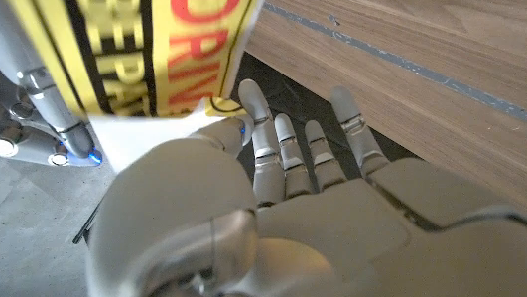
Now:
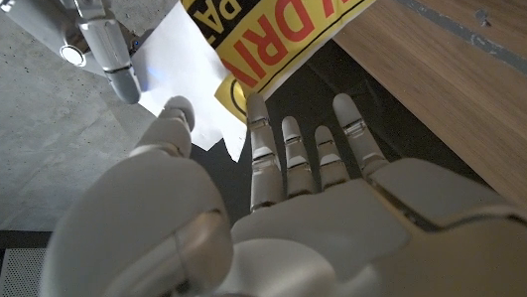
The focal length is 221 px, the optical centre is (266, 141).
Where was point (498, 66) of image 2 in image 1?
[354, 49]
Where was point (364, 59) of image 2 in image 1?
[275, 63]
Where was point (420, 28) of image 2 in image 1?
[302, 32]
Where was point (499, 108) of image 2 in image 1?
[366, 78]
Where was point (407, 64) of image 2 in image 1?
[304, 60]
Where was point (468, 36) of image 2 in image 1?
[331, 33]
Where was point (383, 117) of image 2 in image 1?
[302, 107]
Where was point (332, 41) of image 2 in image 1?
[247, 53]
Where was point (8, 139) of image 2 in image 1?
out of view
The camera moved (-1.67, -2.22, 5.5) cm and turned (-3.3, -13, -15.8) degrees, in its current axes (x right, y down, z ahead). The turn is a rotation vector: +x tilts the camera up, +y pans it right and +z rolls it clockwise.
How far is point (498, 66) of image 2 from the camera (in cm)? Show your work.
In image 1: (354, 49)
Lens distortion: small, but non-square pixels can throw off triangulation
Depth ≈ 27.2 cm
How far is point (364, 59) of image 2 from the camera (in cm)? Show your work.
In image 1: (275, 63)
Lens distortion: small, but non-square pixels can throw off triangulation
Depth ≈ 57.6 cm
